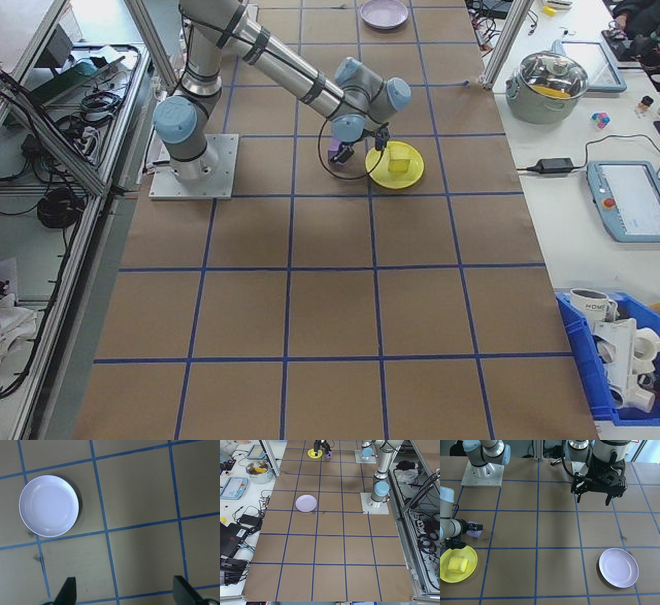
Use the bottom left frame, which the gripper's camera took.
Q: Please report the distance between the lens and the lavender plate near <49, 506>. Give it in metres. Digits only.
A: 0.533
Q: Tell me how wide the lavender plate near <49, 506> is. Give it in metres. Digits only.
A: 0.198
